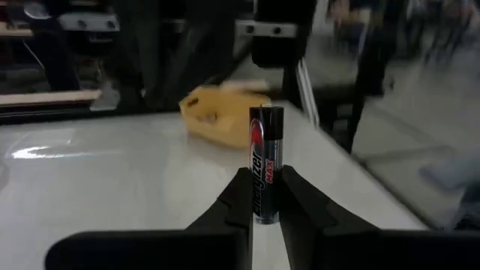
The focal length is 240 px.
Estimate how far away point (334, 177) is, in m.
0.351
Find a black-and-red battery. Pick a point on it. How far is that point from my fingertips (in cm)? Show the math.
Where the fingertips would meet: pixel (264, 179), depth ≈ 11.0 cm
Black-and-red battery: pixel (267, 153), depth ≈ 9.4 cm
Forward = object depth - fingertip depth = 9.4 - 11.0 = -1.6 cm
Right of the fingertips ≈ 0.0 cm
Down from the fingertips ≈ -1.3 cm
Straight-line distance = √(forward² + right² + down²) = √((-1.6)² + 0.0² + (-1.3)²) = 2.1 cm
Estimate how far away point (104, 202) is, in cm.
30.1
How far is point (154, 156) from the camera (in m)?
0.387
